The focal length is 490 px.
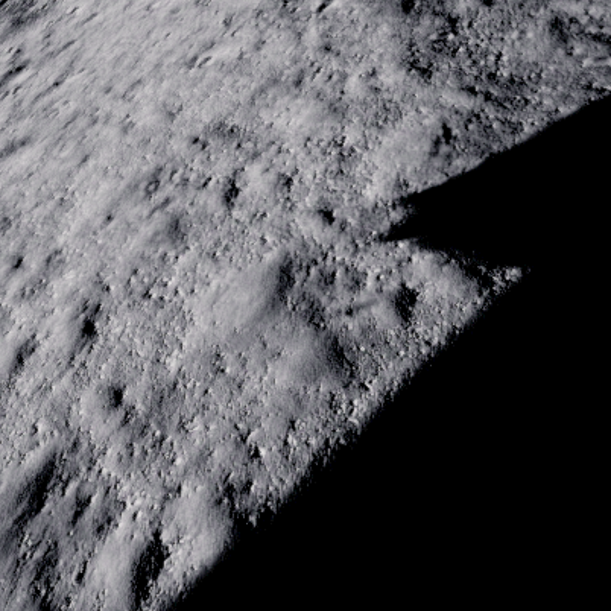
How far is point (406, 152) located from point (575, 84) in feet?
11.0

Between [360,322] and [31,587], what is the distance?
4.59 meters

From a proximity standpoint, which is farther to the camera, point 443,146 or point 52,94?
point 52,94

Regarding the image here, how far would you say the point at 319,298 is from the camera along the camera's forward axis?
22.9ft

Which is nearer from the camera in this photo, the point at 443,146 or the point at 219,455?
the point at 219,455

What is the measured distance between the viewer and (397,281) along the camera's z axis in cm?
675

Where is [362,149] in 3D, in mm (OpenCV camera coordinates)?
(1086, -2950, 8813)

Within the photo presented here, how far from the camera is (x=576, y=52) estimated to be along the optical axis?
8.85m

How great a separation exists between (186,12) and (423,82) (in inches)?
357

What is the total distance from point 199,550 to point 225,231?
15.8 feet

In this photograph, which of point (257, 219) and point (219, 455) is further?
point (257, 219)

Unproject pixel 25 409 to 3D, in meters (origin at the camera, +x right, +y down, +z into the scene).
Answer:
(-3.86, 1.39, 7.19)

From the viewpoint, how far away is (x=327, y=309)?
6.83 m

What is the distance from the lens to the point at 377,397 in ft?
19.0

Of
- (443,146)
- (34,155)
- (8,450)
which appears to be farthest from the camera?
(34,155)

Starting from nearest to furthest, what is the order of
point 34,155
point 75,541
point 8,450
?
1. point 75,541
2. point 8,450
3. point 34,155

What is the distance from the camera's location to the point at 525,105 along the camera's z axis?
27.3ft

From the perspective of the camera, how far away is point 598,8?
31.5ft

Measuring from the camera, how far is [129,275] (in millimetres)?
8302

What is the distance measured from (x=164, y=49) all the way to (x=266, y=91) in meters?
4.58

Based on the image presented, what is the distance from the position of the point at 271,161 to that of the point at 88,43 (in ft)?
31.9

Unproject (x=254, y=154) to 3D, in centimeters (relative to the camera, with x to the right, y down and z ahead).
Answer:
(-100, -306, 951)

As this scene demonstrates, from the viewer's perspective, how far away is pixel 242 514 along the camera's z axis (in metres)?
5.45
